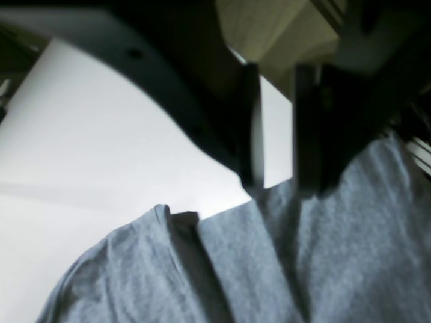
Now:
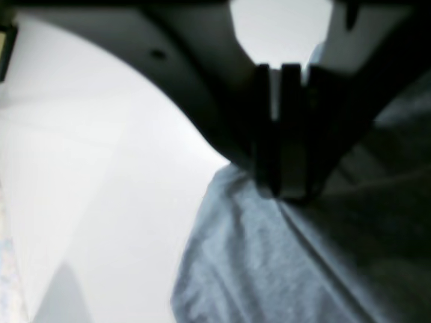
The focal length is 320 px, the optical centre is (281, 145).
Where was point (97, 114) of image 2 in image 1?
[35, 221]
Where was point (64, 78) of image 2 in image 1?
[23, 173]
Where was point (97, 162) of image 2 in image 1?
[17, 279]
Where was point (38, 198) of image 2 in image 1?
out of view
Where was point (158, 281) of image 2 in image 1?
out of view
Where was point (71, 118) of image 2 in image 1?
[13, 219]
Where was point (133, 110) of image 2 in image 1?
[67, 226]
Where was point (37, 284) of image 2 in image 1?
out of view
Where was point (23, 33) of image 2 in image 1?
[8, 119]
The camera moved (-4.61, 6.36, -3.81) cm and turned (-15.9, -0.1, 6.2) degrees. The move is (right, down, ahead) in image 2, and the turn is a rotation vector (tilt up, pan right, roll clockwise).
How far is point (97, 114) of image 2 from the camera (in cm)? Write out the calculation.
Same point in image 1: (35, 221)
Lens distortion: too large to triangulate
Depth by eye ~ 51.9 cm
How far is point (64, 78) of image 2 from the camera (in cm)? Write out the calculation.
Same point in image 1: (23, 173)
Lens distortion: too large to triangulate
Depth by eye ~ 60.7 cm
